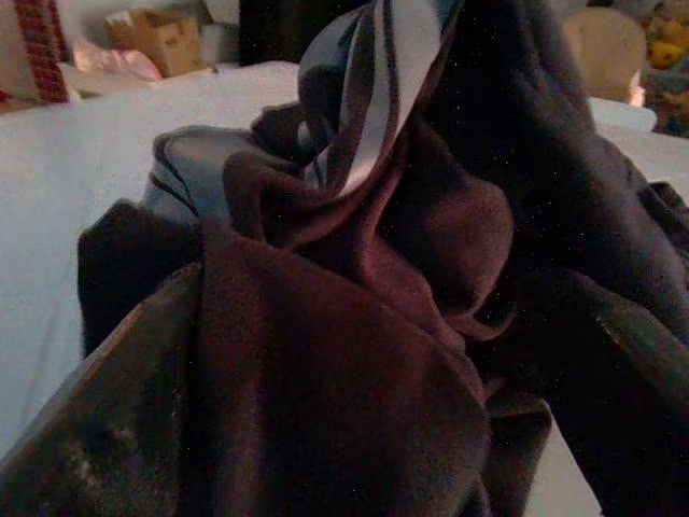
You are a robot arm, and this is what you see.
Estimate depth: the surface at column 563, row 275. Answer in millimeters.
Roughly 92 millimeters.

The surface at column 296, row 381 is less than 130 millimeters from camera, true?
yes

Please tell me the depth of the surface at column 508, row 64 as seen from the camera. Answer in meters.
Roughly 0.12 meters.

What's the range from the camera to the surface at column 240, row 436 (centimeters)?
I'd say 8 centimeters.

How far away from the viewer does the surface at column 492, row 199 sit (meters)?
The depth is 0.12 meters.

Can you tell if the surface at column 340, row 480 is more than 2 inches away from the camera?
yes

